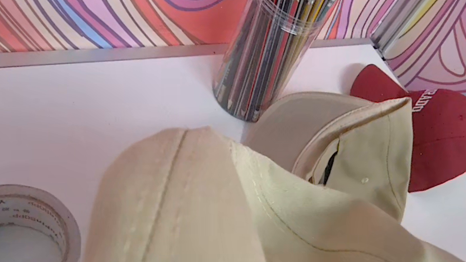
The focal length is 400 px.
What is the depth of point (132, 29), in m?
0.502
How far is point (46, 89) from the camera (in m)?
0.421
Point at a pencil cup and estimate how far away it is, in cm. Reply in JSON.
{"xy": [276, 32], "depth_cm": 41.7}
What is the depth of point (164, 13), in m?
0.510
